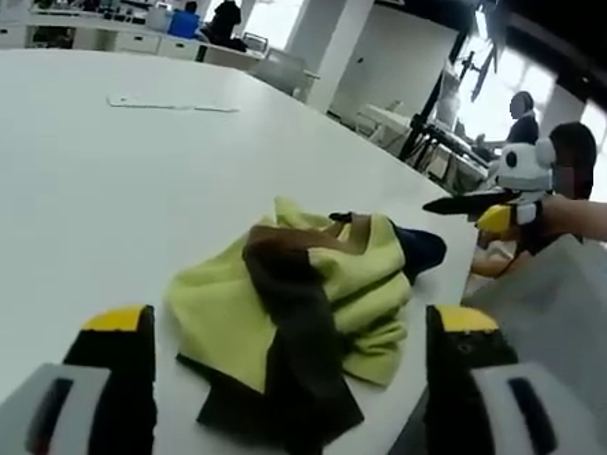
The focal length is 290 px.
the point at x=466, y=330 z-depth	8.8 cm
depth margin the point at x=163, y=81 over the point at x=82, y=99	23.9 cm
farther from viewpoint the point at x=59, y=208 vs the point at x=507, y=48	the point at x=507, y=48
